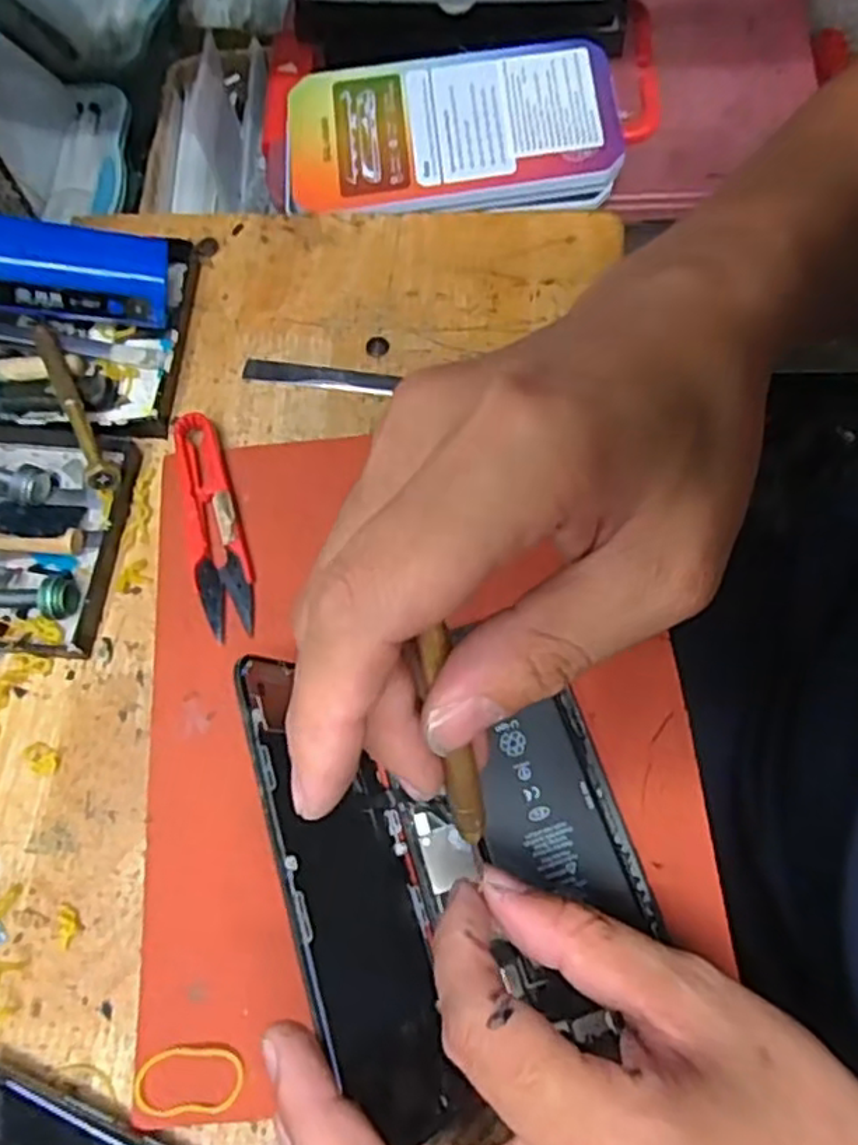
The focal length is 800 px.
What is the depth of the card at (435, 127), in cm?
43.9
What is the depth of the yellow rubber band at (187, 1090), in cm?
26.6
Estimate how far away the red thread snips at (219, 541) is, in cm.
33.8
